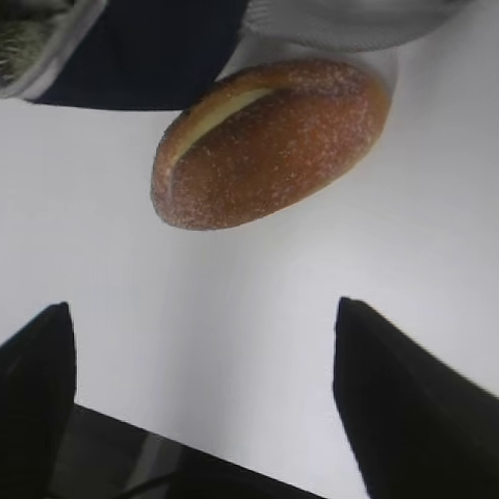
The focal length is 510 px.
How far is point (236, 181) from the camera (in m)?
0.211
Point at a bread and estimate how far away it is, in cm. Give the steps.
Pixel: (280, 129)
Endpoints: (152, 194), (379, 81)
Span in pixels = √((379 − 152)² + (194 − 81)²) = 254 px
Actual span ≈ 11.1 cm
Depth = focal length × actual span / span in pixels = 510 × 11.1 / 254 = 22.3 cm
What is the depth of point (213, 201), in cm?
21.9
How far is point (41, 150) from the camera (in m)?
0.323
